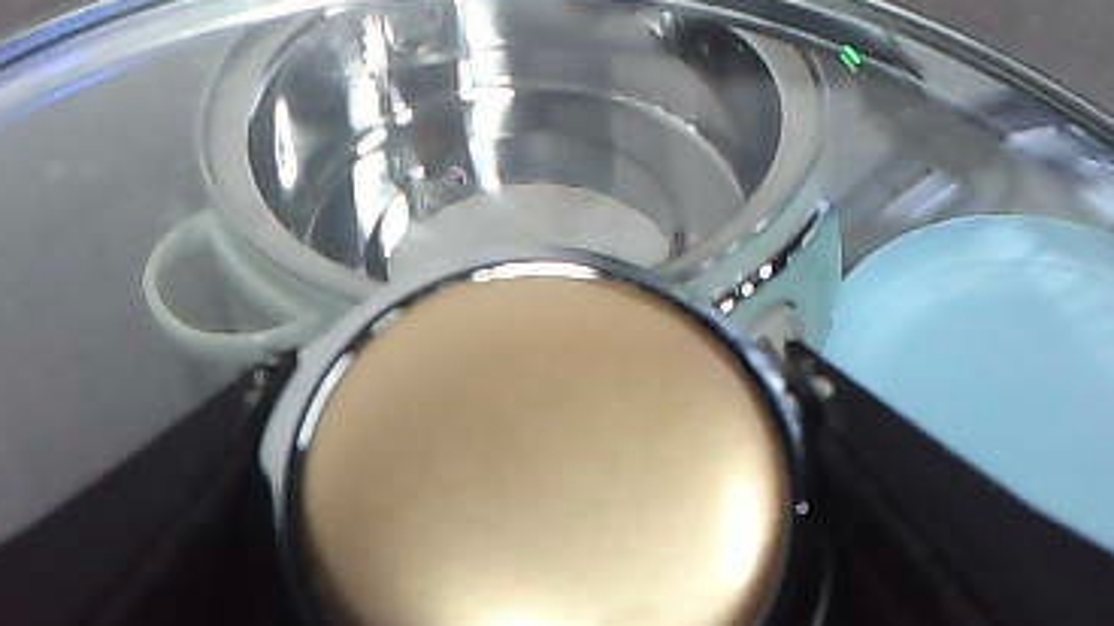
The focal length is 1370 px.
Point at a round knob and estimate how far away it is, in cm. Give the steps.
Location: (546, 473)
Edge pixels: (298, 506), (788, 506)
Apparent span = 788 - 298 = 490 px
Actual span ≈ 3.6 cm
Distance from the camera = focal length * actual span / apparent span = 1370 * 3.6 / 490 = 10.1 cm
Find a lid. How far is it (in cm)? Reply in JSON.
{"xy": [25, 270], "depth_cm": 18.8}
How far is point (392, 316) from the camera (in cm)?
10.9
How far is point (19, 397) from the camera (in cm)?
18.4
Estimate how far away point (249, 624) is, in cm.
10.8
